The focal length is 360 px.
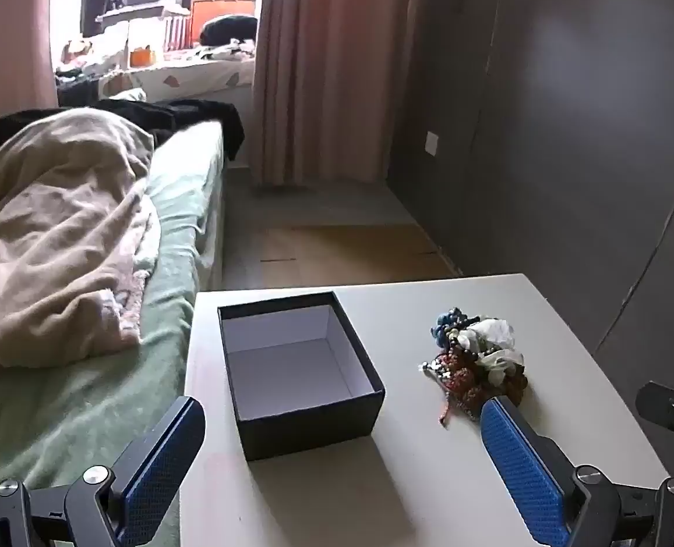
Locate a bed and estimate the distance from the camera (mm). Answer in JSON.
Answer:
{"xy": [47, 405], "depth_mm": 232}

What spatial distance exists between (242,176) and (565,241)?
1414 mm

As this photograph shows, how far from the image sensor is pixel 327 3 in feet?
3.957

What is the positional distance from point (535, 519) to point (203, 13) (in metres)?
2.562

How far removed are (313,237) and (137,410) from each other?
3.705 ft

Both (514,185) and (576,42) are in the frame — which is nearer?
(576,42)

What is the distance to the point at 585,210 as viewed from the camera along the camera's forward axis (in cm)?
67.1

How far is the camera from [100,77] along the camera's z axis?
4.066ft

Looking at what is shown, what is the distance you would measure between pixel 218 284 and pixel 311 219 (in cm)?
74.4

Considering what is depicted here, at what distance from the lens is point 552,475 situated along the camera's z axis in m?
0.063

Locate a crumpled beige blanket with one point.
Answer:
(12, 254)

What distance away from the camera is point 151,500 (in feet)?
0.210

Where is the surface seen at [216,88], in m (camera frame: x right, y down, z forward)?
(-0.542, -0.847, 1.413)

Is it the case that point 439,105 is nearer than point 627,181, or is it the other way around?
point 627,181

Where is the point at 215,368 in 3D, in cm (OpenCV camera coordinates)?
(-10.9, 8.3, 30.0)

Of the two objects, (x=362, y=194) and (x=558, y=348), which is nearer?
(x=558, y=348)

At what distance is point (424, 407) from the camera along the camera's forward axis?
0.941 feet

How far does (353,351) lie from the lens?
273mm

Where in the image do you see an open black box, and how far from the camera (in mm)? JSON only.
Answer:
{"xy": [300, 370], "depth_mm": 307}

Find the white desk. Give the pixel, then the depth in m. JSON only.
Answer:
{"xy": [315, 522], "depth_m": 0.198}

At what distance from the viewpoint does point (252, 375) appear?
0.297 metres
